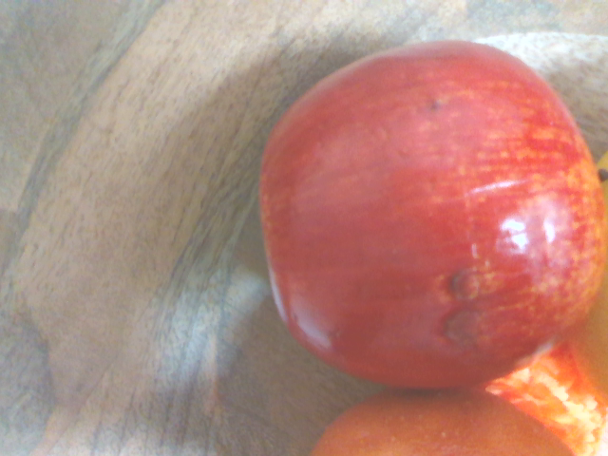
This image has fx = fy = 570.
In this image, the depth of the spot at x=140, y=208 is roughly 15 centimeters.
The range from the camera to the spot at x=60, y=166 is 15 centimeters.
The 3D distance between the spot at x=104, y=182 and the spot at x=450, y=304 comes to 9 centimeters.
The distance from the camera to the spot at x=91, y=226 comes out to 15 centimeters.
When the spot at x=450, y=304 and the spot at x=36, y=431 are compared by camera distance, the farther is the spot at x=36, y=431.
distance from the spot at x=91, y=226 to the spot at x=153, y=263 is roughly 2 centimeters
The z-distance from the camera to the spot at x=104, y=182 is 15 centimeters.
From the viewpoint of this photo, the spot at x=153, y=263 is 15 centimeters away.
